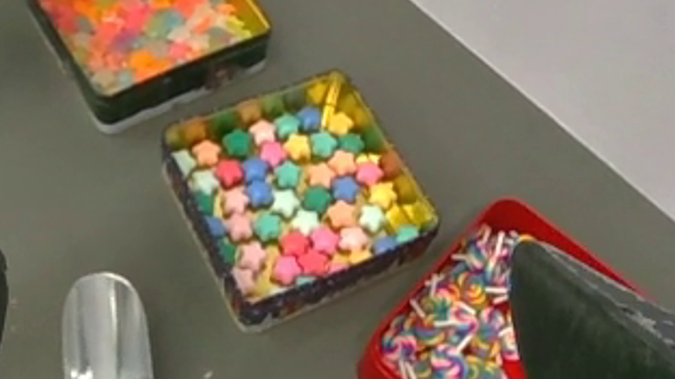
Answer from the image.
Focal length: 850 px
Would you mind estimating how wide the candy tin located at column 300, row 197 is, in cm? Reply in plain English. The width of the candy tin located at column 300, row 197 is 18.3 centimeters.
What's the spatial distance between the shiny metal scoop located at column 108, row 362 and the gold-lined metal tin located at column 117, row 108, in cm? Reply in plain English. Straight-line distance, the shiny metal scoop located at column 108, row 362 to the gold-lined metal tin located at column 117, row 108: 22.6 centimeters.
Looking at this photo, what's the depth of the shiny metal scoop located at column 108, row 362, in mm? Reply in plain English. The distance between the lens and the shiny metal scoop located at column 108, row 362 is 571 millimeters.
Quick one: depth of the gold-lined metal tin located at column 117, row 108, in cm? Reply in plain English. Measured from the camera, the gold-lined metal tin located at column 117, row 108 is 70.8 centimeters away.
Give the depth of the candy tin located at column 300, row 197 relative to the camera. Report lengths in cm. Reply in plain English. Seen from the camera, the candy tin located at column 300, row 197 lies at a depth of 69.6 centimeters.
